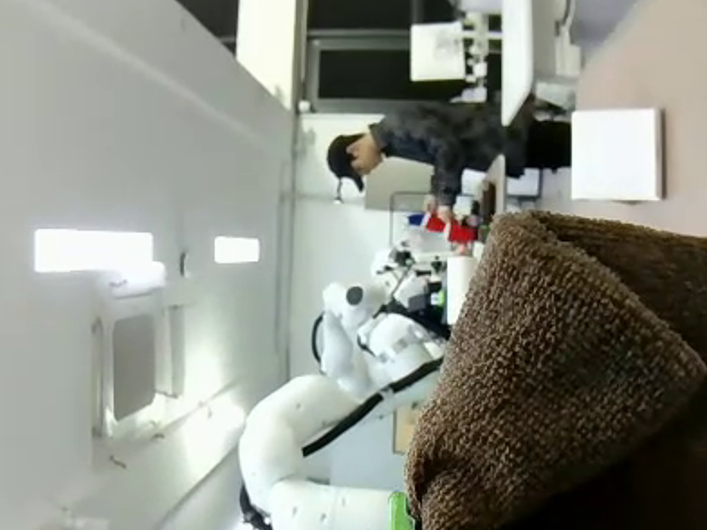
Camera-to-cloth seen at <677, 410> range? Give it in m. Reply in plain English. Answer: 0.11 m or so.
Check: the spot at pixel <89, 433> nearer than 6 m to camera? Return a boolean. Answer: True
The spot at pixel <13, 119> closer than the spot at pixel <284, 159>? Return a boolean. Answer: True
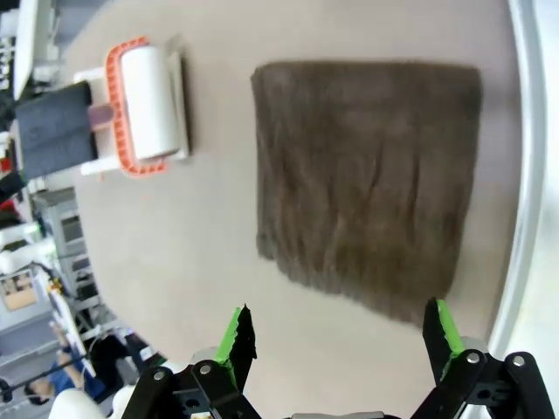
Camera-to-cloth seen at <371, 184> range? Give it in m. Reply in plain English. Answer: 0.19 m or so.
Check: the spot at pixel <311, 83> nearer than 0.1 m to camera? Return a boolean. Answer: False
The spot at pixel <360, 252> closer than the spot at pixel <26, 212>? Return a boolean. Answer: True
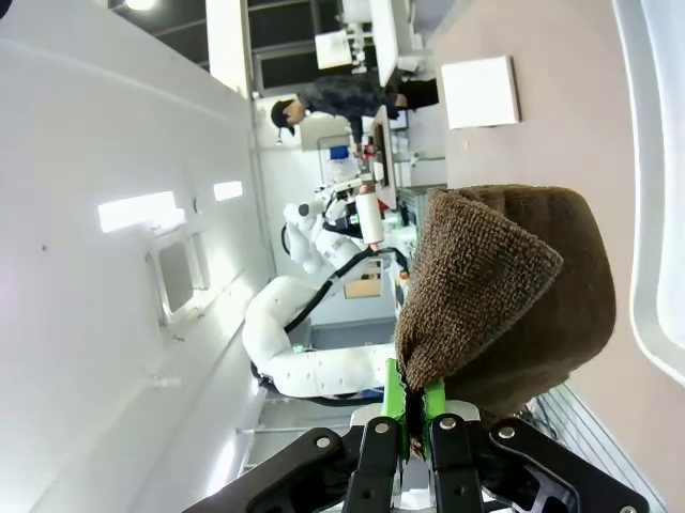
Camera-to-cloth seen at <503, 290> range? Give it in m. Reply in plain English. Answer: 0.11 m or so.
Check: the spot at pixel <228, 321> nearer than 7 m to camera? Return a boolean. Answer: True
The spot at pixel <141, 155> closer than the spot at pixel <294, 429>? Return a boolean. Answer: True
